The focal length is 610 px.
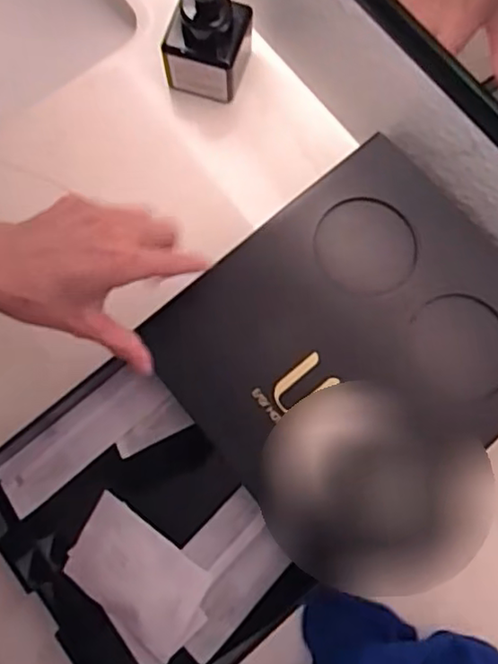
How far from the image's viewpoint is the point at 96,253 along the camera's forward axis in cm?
35.5

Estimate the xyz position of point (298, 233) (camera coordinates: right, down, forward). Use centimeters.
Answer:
(3.8, -7.8, 46.9)

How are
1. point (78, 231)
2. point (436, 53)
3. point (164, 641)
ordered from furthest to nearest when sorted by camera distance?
1. point (164, 641)
2. point (78, 231)
3. point (436, 53)

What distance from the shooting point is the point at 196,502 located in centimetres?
49.5

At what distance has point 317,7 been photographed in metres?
0.460

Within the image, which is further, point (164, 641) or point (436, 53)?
point (164, 641)

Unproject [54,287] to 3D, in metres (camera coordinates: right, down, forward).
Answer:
(-0.113, -0.027, 0.347)

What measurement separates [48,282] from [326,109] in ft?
1.141

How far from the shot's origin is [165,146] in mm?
583

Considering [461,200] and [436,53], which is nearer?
[436,53]

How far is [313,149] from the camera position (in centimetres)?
58.3

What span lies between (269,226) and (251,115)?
0.548 ft

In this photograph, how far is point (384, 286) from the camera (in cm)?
47.0

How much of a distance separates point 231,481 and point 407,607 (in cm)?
16.4

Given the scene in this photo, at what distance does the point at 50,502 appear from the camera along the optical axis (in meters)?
0.488

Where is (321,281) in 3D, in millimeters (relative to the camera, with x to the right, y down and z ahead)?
(55, -41, 467)

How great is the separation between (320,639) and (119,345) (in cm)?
27.5

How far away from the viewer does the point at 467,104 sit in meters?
0.225

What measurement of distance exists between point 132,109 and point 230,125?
0.322ft

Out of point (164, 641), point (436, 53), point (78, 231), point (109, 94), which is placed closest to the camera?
point (436, 53)

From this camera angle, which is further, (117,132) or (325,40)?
(117,132)

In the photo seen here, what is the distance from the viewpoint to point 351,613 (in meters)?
0.495

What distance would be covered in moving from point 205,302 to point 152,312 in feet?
0.135
